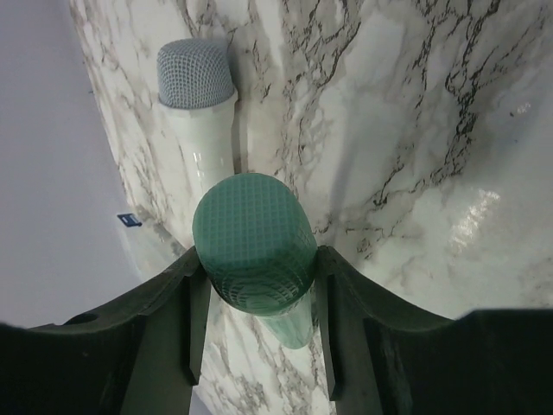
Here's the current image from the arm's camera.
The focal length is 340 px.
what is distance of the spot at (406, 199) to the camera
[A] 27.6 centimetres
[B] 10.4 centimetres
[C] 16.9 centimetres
C

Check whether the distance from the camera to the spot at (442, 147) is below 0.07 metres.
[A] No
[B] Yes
A

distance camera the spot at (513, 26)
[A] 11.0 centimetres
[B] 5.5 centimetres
A

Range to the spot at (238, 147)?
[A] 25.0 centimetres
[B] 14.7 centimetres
A

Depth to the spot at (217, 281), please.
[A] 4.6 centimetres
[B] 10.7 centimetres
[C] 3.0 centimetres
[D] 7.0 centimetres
B

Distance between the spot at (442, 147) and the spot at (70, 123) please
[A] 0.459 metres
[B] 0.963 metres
A

